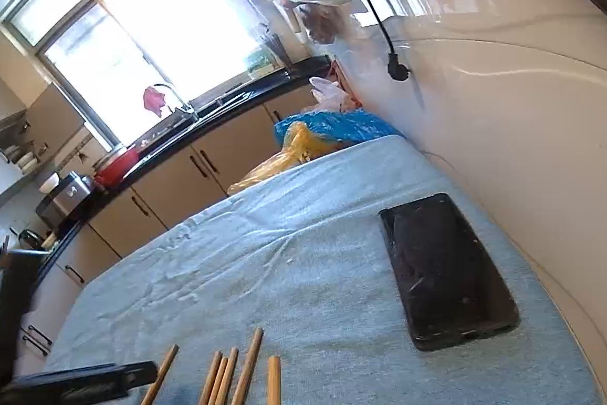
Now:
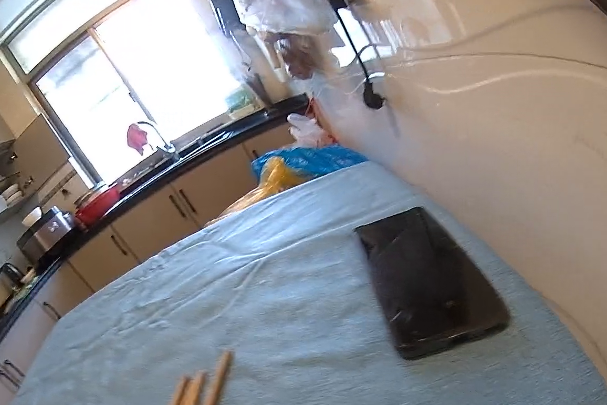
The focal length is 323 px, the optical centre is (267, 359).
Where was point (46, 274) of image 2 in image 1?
[67, 238]
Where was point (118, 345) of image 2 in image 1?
[149, 317]
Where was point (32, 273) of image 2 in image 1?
[52, 237]
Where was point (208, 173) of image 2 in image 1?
[229, 134]
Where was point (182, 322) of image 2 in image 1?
[212, 297]
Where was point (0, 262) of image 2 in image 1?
[19, 229]
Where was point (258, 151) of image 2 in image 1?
[279, 113]
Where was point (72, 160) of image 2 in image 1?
[87, 124]
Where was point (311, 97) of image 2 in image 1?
[333, 59]
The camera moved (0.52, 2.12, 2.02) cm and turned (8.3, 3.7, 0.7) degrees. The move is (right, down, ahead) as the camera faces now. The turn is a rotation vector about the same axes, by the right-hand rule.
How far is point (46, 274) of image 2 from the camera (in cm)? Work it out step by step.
Same point in image 1: (67, 238)
Lens distortion: too large to triangulate
Depth: about 128.3 cm
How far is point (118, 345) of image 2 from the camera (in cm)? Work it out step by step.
Same point in image 1: (149, 317)
Lens distortion: too large to triangulate
Depth: about 36.1 cm
